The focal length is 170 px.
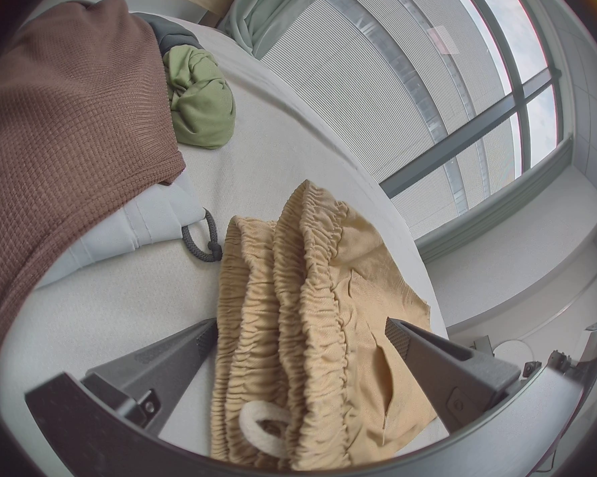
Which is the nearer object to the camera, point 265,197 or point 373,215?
point 265,197

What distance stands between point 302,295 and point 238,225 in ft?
0.15

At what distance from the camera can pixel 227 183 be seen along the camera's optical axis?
12.7 centimetres

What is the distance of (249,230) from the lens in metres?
0.08

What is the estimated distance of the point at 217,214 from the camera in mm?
108

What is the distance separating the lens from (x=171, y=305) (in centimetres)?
6.6

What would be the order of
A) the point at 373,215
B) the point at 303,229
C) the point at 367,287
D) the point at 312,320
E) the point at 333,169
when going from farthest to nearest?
the point at 373,215 → the point at 333,169 → the point at 367,287 → the point at 303,229 → the point at 312,320

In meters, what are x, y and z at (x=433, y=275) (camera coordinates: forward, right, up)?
(1.586, 1.489, -0.409)

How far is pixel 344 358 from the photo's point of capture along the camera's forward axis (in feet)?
0.20

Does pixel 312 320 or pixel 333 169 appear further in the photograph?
pixel 333 169

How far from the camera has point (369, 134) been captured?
0.99m

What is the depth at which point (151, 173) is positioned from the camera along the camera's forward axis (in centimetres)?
6.6

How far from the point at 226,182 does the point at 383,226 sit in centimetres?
44.7

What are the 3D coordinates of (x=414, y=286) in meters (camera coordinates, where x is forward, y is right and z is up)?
(0.432, 0.334, -0.141)

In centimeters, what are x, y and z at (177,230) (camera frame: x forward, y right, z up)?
(8.0, -6.4, 0.4)

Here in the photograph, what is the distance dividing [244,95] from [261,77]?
0.876ft

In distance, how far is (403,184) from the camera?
1.20 meters

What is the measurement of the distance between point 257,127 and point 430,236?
1846 mm

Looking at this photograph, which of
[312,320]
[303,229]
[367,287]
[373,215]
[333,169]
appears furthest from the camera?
[373,215]

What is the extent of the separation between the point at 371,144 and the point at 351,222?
123.1 cm

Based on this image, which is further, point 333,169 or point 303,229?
point 333,169

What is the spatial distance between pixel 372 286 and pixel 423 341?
0.12m

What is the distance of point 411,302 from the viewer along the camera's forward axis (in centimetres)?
29.7
